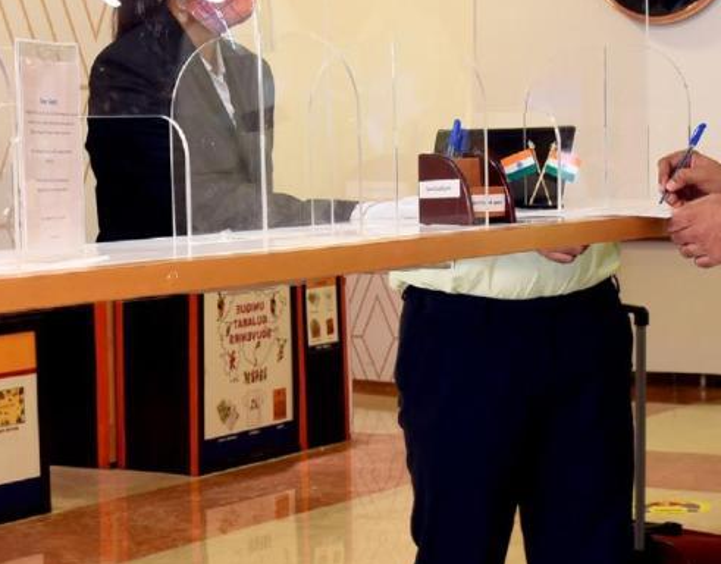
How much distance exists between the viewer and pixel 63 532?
19.4ft

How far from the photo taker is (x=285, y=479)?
222 inches

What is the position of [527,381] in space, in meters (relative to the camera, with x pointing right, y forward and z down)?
(0.26, 2.85, 0.15)

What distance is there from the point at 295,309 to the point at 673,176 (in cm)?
225

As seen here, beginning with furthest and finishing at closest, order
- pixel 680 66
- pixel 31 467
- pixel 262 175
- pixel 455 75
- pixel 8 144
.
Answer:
pixel 31 467, pixel 680 66, pixel 455 75, pixel 262 175, pixel 8 144

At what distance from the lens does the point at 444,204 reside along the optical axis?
2633 mm

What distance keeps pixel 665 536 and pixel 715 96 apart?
4.56 ft

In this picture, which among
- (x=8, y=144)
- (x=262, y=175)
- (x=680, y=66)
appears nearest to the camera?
(x=8, y=144)

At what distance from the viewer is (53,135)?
219cm

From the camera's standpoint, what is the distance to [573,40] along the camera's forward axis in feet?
11.4

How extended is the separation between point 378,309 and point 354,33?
707mm

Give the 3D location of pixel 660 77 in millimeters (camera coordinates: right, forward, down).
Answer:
(688, 4215, -471)

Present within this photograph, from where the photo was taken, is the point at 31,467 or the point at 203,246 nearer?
the point at 203,246

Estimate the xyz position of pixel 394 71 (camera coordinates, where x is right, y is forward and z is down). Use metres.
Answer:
(0.06, 2.98, -0.34)

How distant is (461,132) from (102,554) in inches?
118

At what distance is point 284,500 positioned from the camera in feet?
18.9

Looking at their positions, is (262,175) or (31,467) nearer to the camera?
(262,175)

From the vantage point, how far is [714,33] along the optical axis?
4.23 metres

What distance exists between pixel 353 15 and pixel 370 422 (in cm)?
115

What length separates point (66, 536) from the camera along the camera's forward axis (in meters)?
5.85

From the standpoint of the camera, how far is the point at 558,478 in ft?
9.64

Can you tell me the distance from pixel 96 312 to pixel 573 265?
4108 millimetres

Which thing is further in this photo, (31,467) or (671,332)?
(31,467)
